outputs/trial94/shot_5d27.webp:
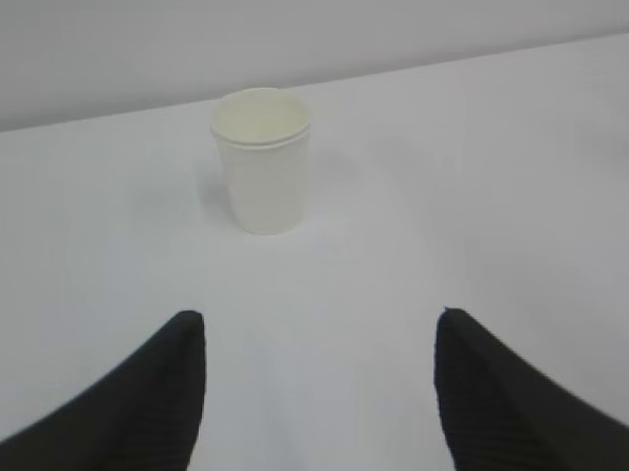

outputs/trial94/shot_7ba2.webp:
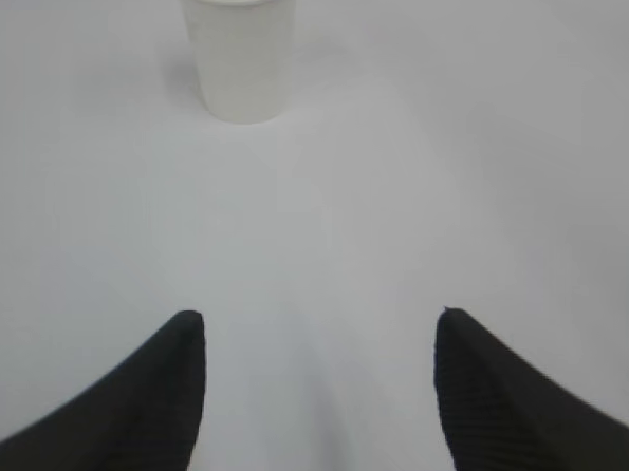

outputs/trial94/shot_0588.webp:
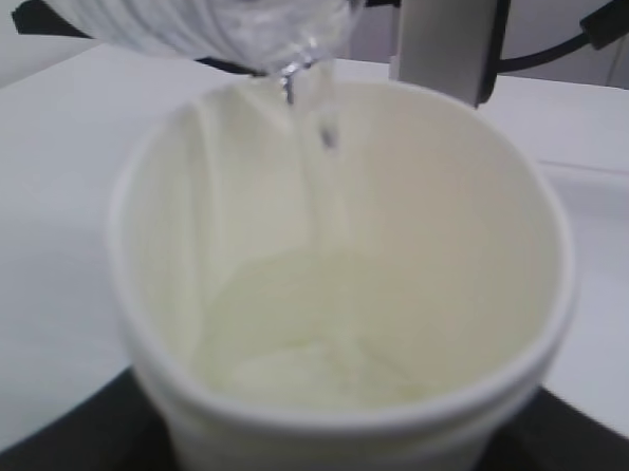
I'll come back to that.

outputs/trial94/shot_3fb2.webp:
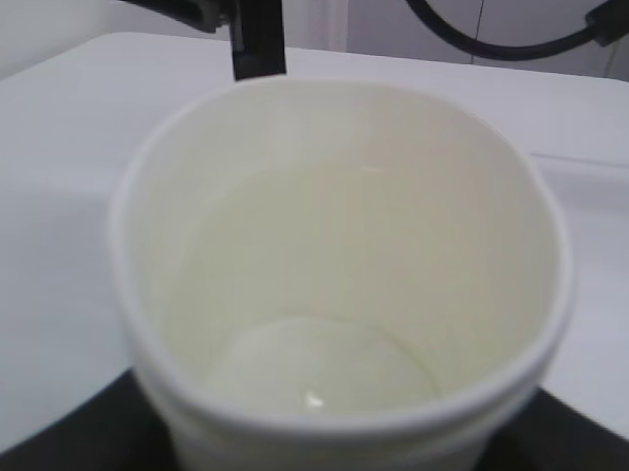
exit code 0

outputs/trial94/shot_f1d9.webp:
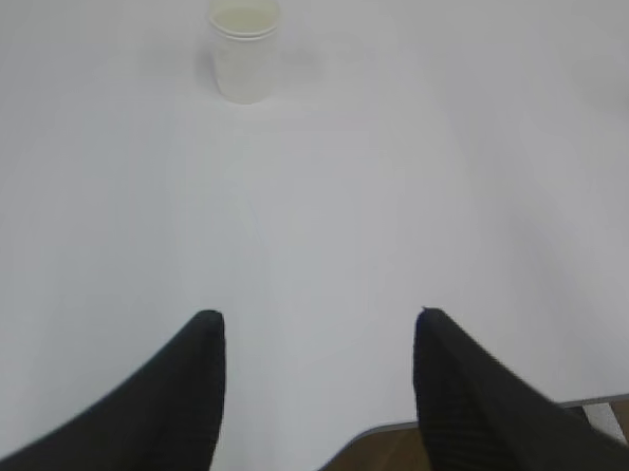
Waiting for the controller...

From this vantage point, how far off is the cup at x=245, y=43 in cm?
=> I'd say 43.8 cm.
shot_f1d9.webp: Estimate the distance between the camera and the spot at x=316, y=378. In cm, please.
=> Somewhere near 35.6 cm.
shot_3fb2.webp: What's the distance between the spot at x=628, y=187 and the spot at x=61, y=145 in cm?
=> ~38.9 cm
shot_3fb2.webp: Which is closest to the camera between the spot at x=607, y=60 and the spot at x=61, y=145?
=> The closer one is the spot at x=61, y=145.
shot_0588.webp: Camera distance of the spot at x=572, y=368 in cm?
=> Approximately 22.3 cm.
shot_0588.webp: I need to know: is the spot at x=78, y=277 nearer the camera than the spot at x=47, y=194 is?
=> yes
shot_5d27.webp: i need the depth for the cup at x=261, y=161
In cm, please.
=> 32.4 cm from the camera.
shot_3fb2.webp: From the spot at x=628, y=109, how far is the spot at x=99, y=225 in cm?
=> Looks like 43.1 cm.
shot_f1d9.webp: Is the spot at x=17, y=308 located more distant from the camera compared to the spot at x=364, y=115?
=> no
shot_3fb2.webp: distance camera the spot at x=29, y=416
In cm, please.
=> It's 19.7 cm away.
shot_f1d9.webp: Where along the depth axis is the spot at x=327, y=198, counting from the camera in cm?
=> That's 44.7 cm.
